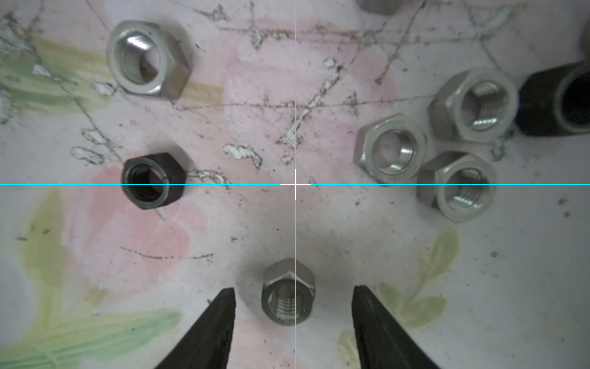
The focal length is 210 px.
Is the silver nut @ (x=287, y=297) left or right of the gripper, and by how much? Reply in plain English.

Roughly 0.003 meters left for the silver nut @ (x=287, y=297).

